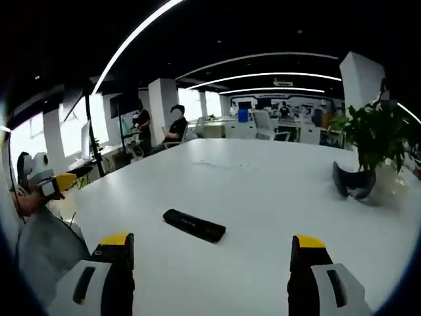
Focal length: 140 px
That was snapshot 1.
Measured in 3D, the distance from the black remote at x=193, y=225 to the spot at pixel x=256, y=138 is 212.0 cm.
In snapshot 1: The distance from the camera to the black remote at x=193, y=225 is 26.3 cm.
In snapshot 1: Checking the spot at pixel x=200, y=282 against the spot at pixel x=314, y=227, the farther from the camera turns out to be the spot at pixel x=314, y=227.
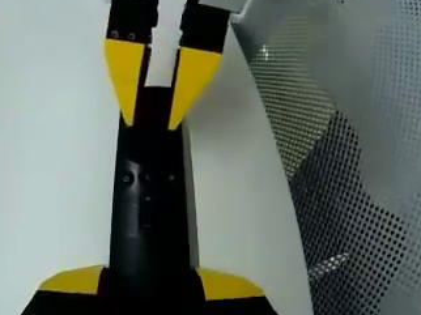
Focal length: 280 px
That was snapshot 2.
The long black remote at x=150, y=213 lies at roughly 12.6 cm from the camera.
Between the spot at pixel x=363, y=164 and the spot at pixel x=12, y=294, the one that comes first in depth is the spot at pixel x=12, y=294.
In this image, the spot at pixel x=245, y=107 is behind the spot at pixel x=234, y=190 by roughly 3.5 cm.
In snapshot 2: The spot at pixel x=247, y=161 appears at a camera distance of 16.9 cm.
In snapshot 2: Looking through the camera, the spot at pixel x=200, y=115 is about 18.2 cm away.
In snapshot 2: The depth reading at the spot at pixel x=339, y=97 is 18.5 cm.
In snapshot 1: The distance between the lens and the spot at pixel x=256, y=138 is 214.0 cm.
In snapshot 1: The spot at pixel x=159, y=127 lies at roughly 370.6 cm from the camera.
